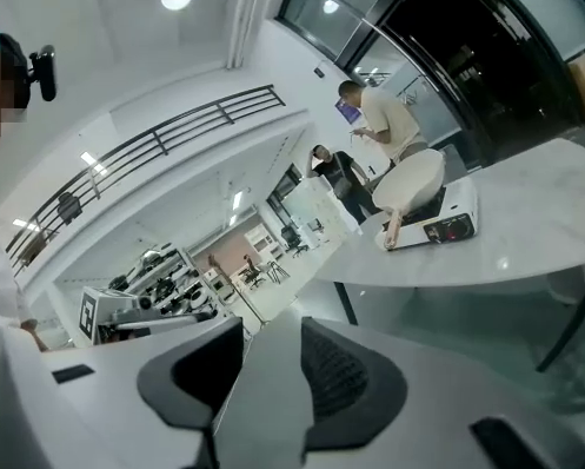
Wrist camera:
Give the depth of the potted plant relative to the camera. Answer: Not found
Report the depth value at point x=198, y=99. Answer: 2.75 m
